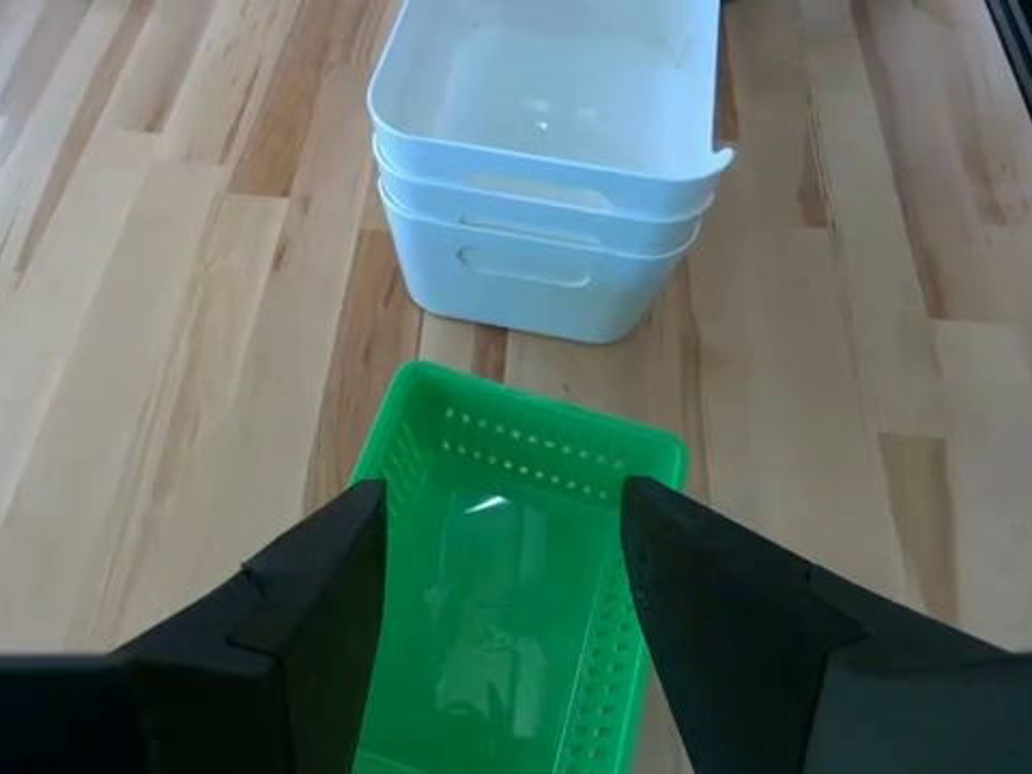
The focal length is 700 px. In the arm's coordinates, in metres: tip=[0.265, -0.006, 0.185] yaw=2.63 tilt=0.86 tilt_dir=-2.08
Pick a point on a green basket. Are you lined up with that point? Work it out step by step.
Green basket: pixel (510, 667)
Going straight down, the gripper lands at: (479, 675)
Gap right in the image ≈ 0.013 m
Gap up in the image ≈ 0.004 m
Image right, in the arm's axes = (cos(yaw), sin(yaw)) = (cos(2.63), sin(2.63)) = (-0.872, 0.490)
Image up, in the arm's axes = (-sin(yaw), cos(yaw)) = (-0.490, -0.872)
Move = gap right × image right + gap up × image up = 0.013 × (-0.872, 0.490) + 0.004 × (-0.490, -0.872) = (-0.013, 0.003) m
New position = tip + move = (0.265, -0.006) + (-0.013, 0.003) = (0.252, -0.003) m
Length of the move = √((-0.013)² + 0.003²) = 0.013 m
Lined up (within 0.02 m)? 0.013 < 0.02, so yes
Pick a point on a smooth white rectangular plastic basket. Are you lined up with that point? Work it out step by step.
Smooth white rectangular plastic basket: pixel (643, 237)
Going straight down, the gripper lands at: (479, 675)
Gap right in the image ≈ 0.064 m
Gap up in the image ≈ 0.147 m
Image right, in the arm's axes = (cos(yaw), sin(yaw)) = (cos(2.63), sin(2.63)) = (-0.872, 0.490)
Image up, in the arm's axes = (-sin(yaw), cos(yaw)) = (-0.490, -0.872)
Move = gap right × image right + gap up × image up = 0.064 × (-0.872, 0.490) + 0.147 × (-0.490, -0.872) = (-0.128, -0.097) m
New position = tip + move = (0.265, -0.006) + (-0.128, -0.097) = (0.137, -0.103) m
Length of the move = √((-0.128)² + (-0.097)²) = 0.161 m
Lined up (within 0.02 m)? 0.161 ≥ 0.02, so no
